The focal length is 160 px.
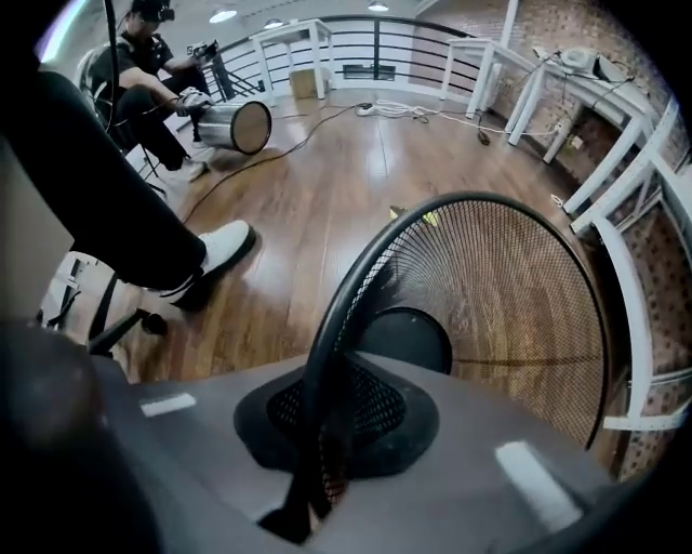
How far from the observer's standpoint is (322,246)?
268 mm

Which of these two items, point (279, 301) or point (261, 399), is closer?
point (261, 399)

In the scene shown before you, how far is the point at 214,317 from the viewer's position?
22.4 centimetres

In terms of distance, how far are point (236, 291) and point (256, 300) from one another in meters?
0.048

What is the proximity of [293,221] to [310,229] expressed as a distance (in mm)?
48

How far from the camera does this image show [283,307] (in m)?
0.225

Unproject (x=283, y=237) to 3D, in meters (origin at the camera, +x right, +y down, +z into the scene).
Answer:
(-0.115, -0.066, 0.286)

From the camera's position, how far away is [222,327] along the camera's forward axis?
21.6cm

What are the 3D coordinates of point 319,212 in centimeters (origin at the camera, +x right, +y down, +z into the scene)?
(-5.2, -11.9, 30.6)

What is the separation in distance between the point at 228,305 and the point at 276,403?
238mm

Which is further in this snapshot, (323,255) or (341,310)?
(323,255)

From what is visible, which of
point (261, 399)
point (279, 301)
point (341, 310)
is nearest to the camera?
point (261, 399)

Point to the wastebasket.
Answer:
(520, 303)

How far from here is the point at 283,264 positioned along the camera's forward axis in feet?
0.848

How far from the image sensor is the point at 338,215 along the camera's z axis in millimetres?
296

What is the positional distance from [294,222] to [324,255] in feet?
0.346

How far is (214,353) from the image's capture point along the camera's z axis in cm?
19.8

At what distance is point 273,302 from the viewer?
0.754 feet
